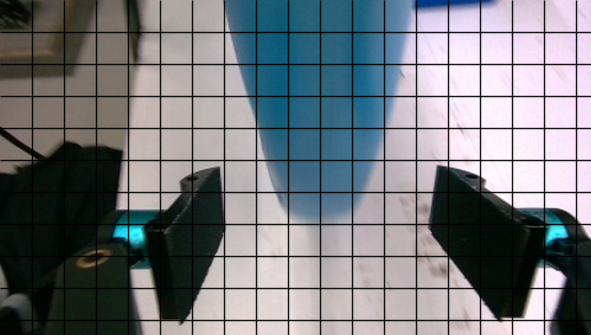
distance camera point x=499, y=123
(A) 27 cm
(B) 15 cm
A
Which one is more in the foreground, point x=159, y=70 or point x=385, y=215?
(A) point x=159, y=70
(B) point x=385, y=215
B
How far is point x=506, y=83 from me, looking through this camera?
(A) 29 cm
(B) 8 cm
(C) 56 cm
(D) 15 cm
A
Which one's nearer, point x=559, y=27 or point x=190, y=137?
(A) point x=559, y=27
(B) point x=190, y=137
B
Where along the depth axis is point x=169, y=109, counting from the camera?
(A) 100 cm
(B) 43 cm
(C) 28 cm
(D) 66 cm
C
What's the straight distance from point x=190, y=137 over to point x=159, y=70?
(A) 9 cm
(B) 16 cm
A
